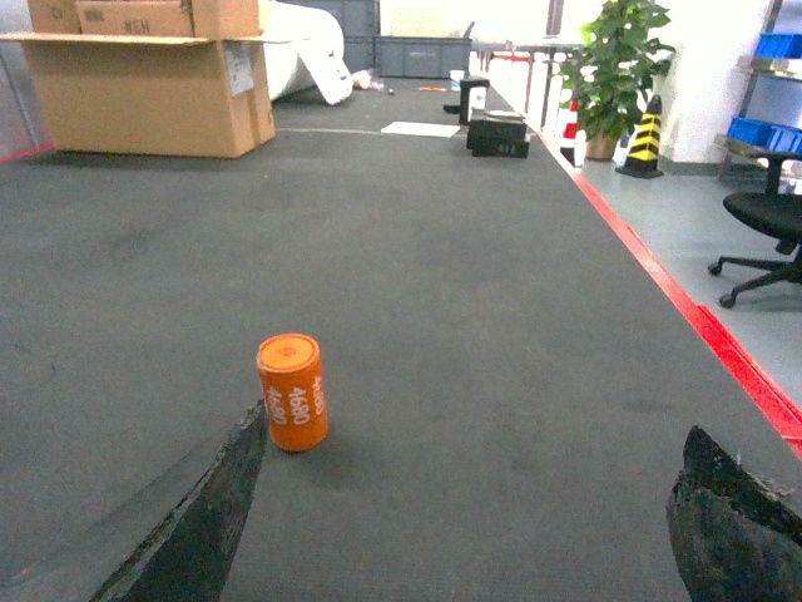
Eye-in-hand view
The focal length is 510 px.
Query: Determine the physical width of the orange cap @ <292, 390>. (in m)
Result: 0.043
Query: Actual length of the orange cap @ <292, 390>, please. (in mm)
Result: 90
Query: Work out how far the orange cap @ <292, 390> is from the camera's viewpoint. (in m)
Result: 0.354
